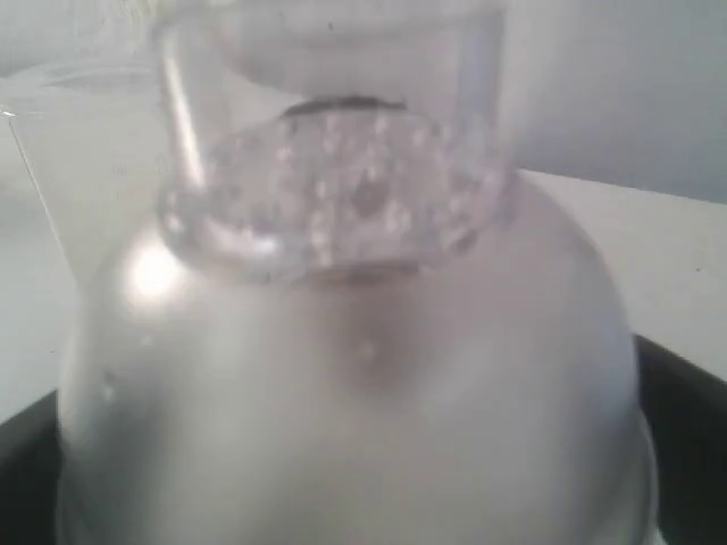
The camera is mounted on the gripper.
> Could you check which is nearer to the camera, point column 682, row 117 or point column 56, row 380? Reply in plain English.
Point column 56, row 380, it seems.
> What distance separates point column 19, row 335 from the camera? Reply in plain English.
The depth is 34.9 centimetres.
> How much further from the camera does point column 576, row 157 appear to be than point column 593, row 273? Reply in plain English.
Looks like 14.9 centimetres.
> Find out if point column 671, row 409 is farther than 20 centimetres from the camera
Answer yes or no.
no
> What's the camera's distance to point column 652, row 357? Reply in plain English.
Roughly 10.4 centimetres from the viewpoint.
